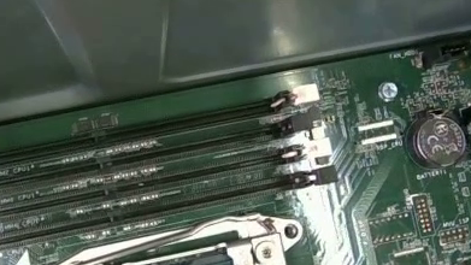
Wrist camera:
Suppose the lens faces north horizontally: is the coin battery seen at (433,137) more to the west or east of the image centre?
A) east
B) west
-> A
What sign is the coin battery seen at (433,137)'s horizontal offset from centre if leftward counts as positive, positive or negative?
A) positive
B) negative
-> B
